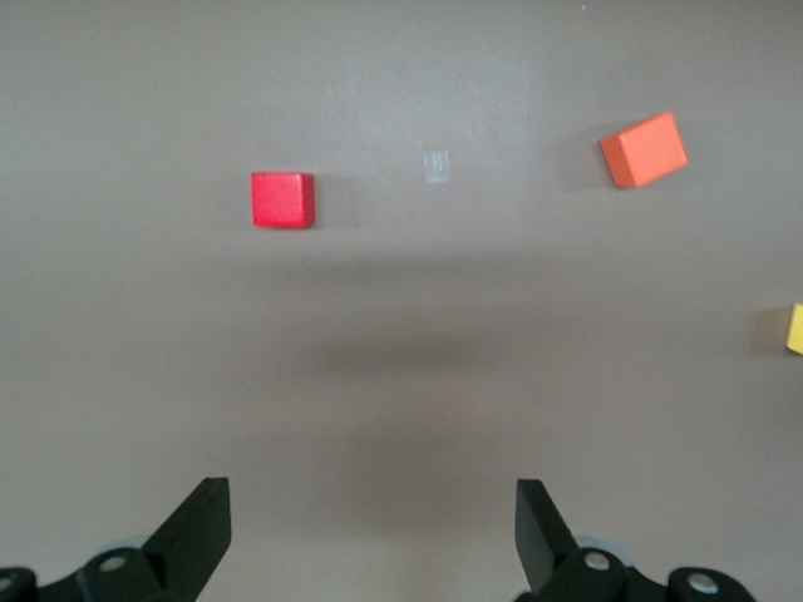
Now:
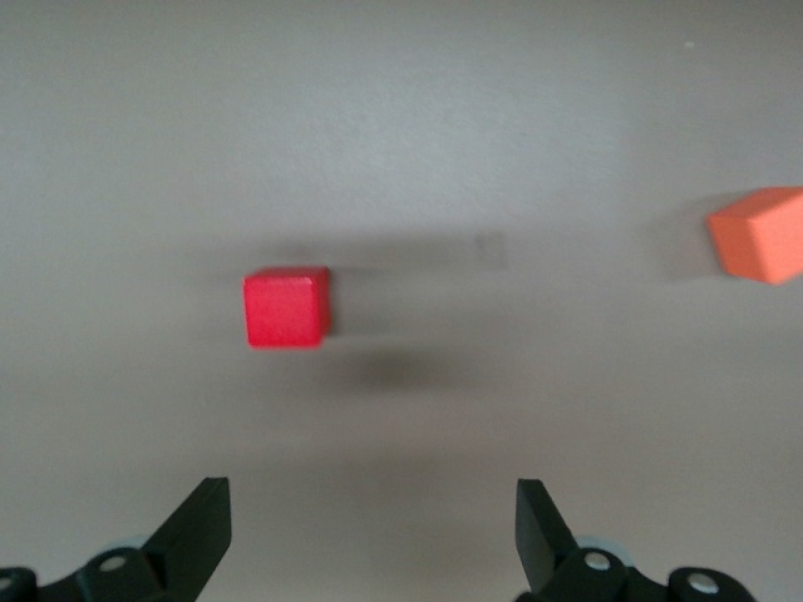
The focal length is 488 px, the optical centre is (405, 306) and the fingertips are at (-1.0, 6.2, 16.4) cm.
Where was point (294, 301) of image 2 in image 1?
[288, 193]
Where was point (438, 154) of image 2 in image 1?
[396, 89]
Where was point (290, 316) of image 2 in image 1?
[285, 204]
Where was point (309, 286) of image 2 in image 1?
[299, 181]
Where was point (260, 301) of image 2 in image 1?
[262, 192]
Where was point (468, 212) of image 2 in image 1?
[419, 133]
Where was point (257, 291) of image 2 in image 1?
[261, 184]
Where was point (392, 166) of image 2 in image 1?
[362, 96]
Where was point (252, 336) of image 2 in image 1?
[257, 219]
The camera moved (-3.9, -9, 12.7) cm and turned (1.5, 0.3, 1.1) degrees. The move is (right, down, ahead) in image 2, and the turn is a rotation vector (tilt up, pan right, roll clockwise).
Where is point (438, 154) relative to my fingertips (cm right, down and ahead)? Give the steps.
Same point in image 1: (396, 89)
Lens distortion: small
Without the rotation = (396, 89) rotated by (-1.5, -0.3, -1.1) degrees = (390, 104)
Shift in y = 104 − 154 = -50 px
Pixels from centre = 104 − 306 = -202 px
Depth = (focal length × move down − pixels from centre × move ahead) ÷ shift = (488 × (-9) − (-202) × 12.7) ÷ (-50) = (-4392 − (-2565.4)) ÷ (-50) = -1826.6 ÷ (-50) = 36.5 cm
Right of the camera = (x − centre x) × depth ÷ focal length = (438 − 405) × 36.5 ÷ 488 = 2.5 cm
Down from the camera = (y − centre y) × depth ÷ focal length = (154 − 306) × 36.5 ÷ 488 = -11.4 cm
Offset = (right, down, depth) − fingertips = (2.5, -11.4, 36.5) − (-1.0, 6.2, 16.4) = (3.5, -17.6, 20.1) cm
Would closing now pinch that exact spot? no
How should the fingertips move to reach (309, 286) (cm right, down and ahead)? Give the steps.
Same point in image 1: (299, 181)
Lens distortion: small
Without the rotation = (299, 181) rotated by (-1.5, -0.3, -1.1) degrees = (295, 196)
Shift in y = 196 − 286 = -90 px
Pixels from centre = 196 − 306 = -110 px
Depth = (focal length × move down − pixels from centre × move ahead) ÷ shift = (488 × (-9) − (-110) × 12.7) ÷ (-90) = (-4392 − (-1397)) ÷ (-90) = -2995 ÷ (-90) = 33.3 cm
Right of the camera = (x − centre x) × depth ÷ focal length = (309 − 405) × 33.3 ÷ 488 = -6.6 cm
Down from the camera = (y − centre y) × depth ÷ focal length = (286 − 306) × 33.3 ÷ 488 = -1.4 cm
Offset = (right, down, depth) − fingertips = (-6.6, -1.4, 33.3) − (-1.0, 6.2, 16.4) = (-5.6, -7.6, 16.9) cm
Would closing now pinch that exact spot? no
